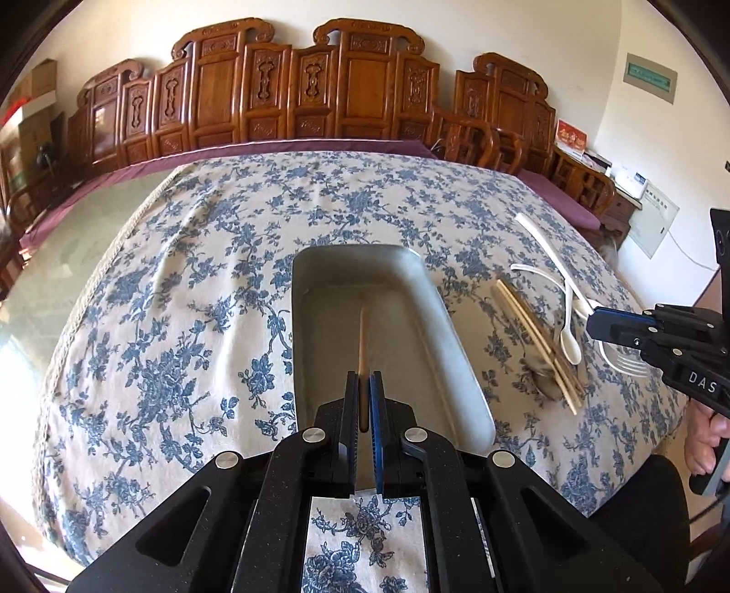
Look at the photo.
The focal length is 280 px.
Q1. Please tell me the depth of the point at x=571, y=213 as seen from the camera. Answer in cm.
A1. about 90 cm

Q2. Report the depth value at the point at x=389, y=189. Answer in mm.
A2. about 491 mm

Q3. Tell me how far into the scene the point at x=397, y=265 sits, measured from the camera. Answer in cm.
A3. about 29 cm

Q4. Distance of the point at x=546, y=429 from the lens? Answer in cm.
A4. about 21 cm

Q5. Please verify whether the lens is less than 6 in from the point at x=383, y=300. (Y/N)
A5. N

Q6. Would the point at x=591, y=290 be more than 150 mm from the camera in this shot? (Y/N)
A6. Y

